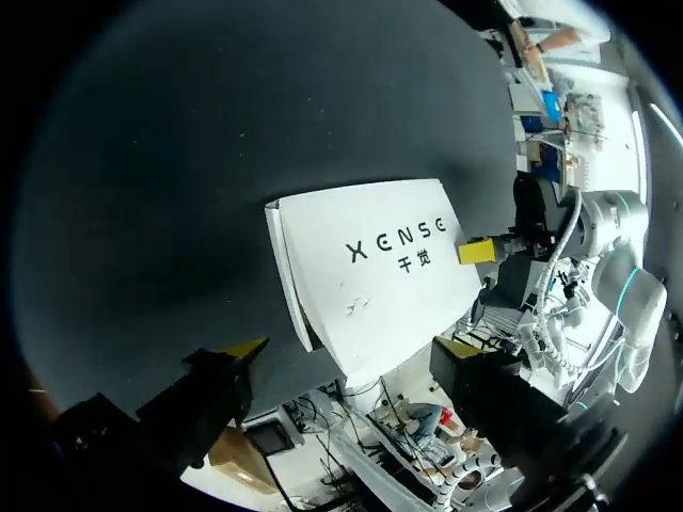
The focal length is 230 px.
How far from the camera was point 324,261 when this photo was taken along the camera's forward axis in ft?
0.518

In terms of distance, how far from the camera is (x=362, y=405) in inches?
43.74

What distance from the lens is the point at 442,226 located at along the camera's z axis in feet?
0.740

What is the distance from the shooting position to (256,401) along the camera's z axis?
23.1cm

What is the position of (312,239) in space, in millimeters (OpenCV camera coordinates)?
(-28, -17, 158)

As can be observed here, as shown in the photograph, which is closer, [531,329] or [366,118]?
[366,118]

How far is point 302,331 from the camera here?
0.200 meters

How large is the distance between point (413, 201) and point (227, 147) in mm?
181

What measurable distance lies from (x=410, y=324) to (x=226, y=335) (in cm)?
17.7

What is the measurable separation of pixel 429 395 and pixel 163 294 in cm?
293.0

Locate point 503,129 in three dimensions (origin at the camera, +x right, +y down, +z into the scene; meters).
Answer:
(0.387, -0.344, 0.399)

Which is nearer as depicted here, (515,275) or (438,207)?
(438,207)

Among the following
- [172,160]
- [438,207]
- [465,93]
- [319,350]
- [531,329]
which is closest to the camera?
[172,160]

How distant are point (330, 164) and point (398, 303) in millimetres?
146

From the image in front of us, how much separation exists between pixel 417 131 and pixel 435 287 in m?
0.207

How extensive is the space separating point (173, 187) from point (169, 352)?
0.527 feet

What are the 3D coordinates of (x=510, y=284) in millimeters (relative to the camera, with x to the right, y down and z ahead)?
(878, 113, 1015)

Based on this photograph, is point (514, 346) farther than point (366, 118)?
Yes

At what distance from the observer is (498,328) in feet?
5.383

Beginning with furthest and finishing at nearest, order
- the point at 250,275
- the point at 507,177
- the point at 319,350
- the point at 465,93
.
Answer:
the point at 507,177, the point at 465,93, the point at 319,350, the point at 250,275

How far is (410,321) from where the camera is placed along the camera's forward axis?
17.9 centimetres

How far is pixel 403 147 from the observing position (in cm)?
25.0

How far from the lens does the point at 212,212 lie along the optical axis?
0.161 metres
